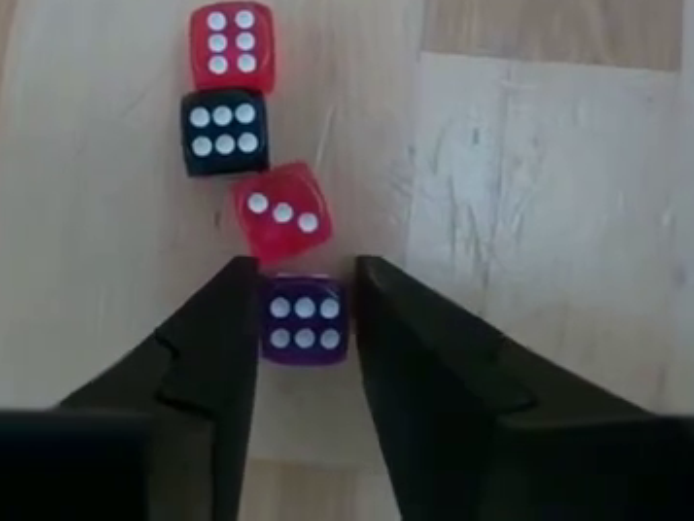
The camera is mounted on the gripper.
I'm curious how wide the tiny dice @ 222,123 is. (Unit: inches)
0.5 in.
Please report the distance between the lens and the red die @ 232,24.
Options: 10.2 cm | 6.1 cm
10.2 cm
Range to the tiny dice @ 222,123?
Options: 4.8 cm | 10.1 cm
10.1 cm
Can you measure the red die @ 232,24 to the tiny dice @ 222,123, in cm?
1.6 cm.
